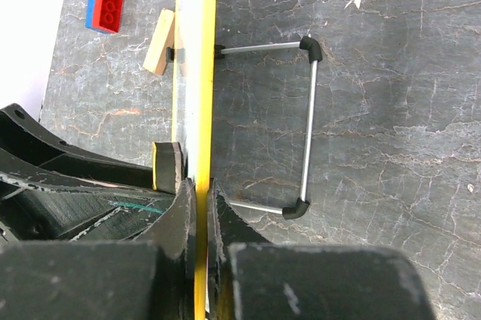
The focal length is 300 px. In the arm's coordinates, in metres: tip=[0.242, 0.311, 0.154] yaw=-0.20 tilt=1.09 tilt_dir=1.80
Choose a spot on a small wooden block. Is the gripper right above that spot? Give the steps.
Small wooden block: pixel (163, 35)
Spot straight below the gripper: (307, 180)
Gap right in the image ≈ -0.162 m
Gap up in the image ≈ 0.167 m
Image right, in the arm's axes = (cos(yaw), sin(yaw)) = (cos(-0.20), sin(-0.20)) = (0.980, -0.199)
Image up, in the arm's axes = (-sin(yaw), cos(yaw)) = (0.199, 0.980)
Move = gap right × image right + gap up × image up = -0.162 × (0.980, -0.199) + 0.167 × (0.199, 0.980) = (-0.126, 0.196) m
Target = tip + move = (0.242, 0.311) + (-0.126, 0.196) = (0.116, 0.507) m
Length of the move = √((-0.126)² + 0.196²) = 0.233 m
Lined up (within 0.02 m)? 0.233 ≥ 0.02, so no
